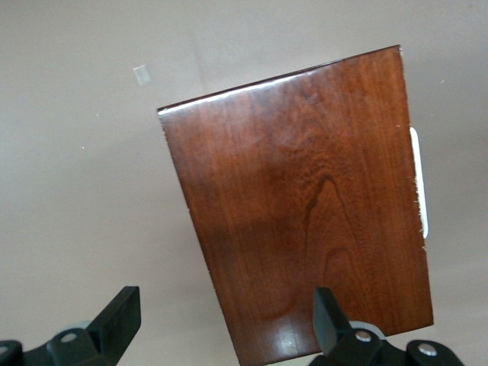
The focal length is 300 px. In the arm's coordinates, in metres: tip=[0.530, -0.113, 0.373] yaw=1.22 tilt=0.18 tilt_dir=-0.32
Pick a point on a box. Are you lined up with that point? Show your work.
Box: at (306, 206)
Where the gripper would land: (235, 202)
Gap right in the picture ≈ 0.078 m
Gap up in the picture ≈ -0.007 m
Picture right, in the arm's axes = (cos(yaw), sin(yaw)) = (cos(1.22), sin(1.22)) = (0.344, 0.939)
Picture up, in the arm's axes = (-sin(yaw), cos(yaw)) = (-0.939, 0.344)
Move = gap right · picture right + gap up · picture up = 0.078 · (0.344, 0.939) + (-0.007) · (-0.939, 0.344) = (0.033, 0.071) m
Target = tip + move = (0.530, -0.113) + (0.033, 0.071) = (0.563, -0.042) m
Distance to move = √(0.033² + 0.071²) = 0.078 m
Lined up (within 0.02 m)? 0.078 ≥ 0.02, so no
